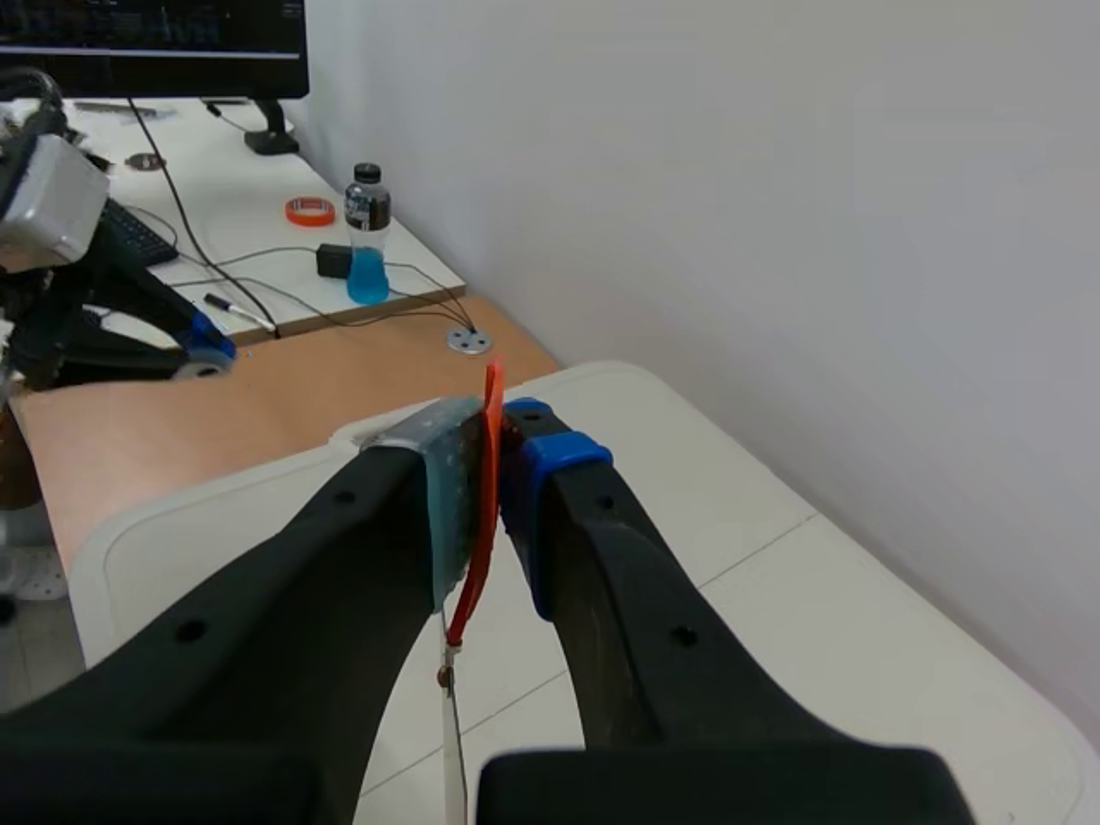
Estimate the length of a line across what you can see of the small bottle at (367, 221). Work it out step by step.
Actual span ~ 22.4 cm
Edge pixels: (367, 164), (367, 303)
Span in pixels = 303 - 164 = 139 px
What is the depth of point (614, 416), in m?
0.67
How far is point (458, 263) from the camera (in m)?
1.24
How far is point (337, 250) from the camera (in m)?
1.13
